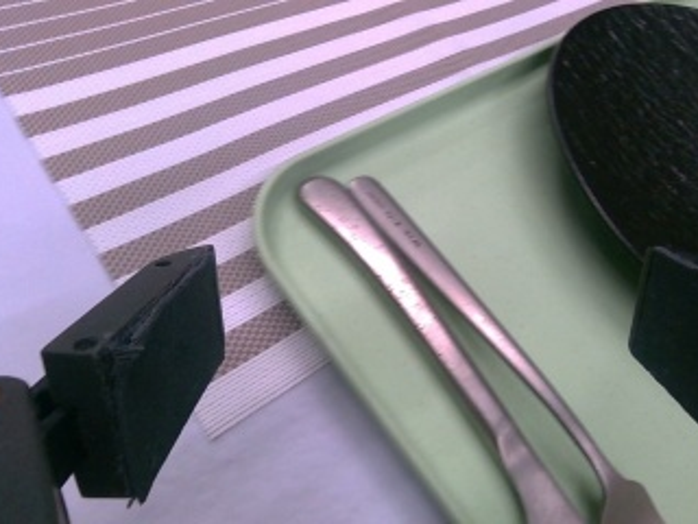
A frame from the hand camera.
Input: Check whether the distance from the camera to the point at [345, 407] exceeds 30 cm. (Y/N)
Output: N
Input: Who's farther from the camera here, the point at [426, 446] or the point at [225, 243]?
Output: point at [225, 243]
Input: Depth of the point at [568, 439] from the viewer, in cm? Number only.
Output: 14.8
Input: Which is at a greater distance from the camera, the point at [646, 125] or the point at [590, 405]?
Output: point at [646, 125]
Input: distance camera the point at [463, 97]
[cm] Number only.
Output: 20.9
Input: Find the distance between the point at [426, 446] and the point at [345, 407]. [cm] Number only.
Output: 2.7
